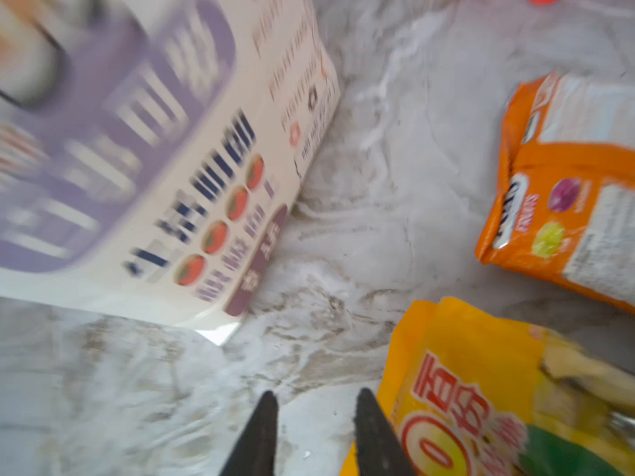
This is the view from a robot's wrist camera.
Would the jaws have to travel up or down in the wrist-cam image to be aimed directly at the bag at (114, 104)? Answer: Up.
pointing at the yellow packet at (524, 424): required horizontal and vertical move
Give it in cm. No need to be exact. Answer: Right by 7 centimeters / down by 2 centimeters.
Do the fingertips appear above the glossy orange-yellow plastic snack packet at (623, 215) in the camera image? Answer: No.
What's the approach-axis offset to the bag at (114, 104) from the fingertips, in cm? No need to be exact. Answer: 3 centimeters.
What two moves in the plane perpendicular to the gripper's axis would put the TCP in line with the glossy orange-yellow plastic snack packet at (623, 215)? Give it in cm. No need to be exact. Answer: Right by 15 centimeters / up by 3 centimeters.
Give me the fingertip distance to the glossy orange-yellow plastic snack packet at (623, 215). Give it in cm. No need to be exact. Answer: 17 centimeters.
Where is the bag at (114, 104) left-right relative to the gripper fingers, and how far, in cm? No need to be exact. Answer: Left by 6 centimeters.
